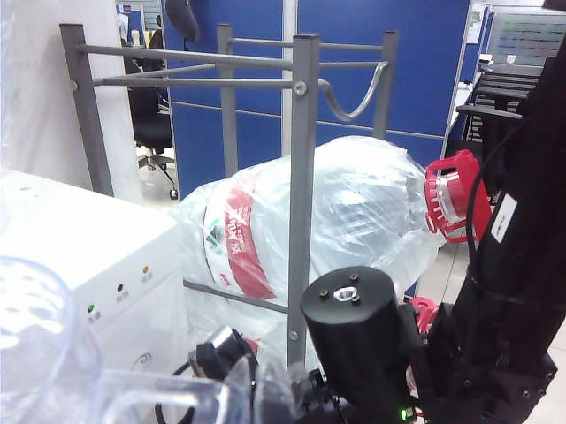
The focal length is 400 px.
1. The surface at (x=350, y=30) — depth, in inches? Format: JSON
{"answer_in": 57.6}
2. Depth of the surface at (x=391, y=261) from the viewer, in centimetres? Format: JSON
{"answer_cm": 48.5}
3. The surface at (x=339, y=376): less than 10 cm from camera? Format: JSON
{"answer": false}
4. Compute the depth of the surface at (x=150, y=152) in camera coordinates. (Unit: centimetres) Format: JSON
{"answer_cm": 286.6}
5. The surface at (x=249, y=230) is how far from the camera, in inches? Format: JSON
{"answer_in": 22.0}
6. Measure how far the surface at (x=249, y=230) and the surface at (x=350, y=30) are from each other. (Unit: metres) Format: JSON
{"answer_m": 1.170}
